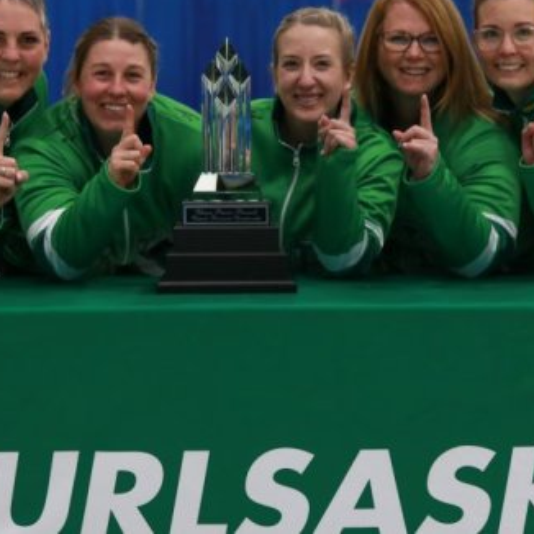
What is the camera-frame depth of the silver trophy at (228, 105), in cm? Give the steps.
Edges: (229, 39), (221, 189)
True size across the line of sight ~ 31.4 cm
Size in pixels = sqrt((229 - 221)**2 + (189 - 39)**2) = 150 px
Focal length ~ 1630 px
Depth = focal length * true size / size in pixels = 1630 * 31.4 / 150 = 341.2 cm
